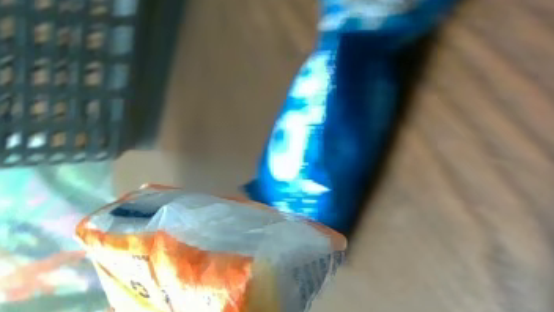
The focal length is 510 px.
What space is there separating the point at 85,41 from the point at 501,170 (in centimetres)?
38.5

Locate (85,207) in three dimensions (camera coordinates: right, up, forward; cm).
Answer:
(-39.7, -10.6, 102.4)

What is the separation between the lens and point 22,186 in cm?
97.3

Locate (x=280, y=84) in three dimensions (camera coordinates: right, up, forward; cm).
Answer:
(0.1, 3.7, 27.1)

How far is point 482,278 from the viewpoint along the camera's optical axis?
0.145 m

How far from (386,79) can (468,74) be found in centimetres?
2.8

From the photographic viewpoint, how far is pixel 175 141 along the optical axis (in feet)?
1.533

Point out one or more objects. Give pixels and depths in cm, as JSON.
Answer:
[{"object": "packet", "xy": [203, 276], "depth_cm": 7.1}]

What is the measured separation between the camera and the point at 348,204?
7.45 inches

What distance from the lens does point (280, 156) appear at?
199mm

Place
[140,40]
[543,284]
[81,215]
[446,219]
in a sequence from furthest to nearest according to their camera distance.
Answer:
[81,215]
[140,40]
[446,219]
[543,284]

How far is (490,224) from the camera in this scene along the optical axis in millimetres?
144

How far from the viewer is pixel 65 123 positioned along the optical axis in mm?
474

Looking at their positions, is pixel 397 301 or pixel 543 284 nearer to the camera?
pixel 543 284

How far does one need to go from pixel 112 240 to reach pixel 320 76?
101mm

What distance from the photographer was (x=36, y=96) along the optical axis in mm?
448

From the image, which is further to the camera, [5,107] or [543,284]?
[5,107]

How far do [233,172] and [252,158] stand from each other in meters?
0.031
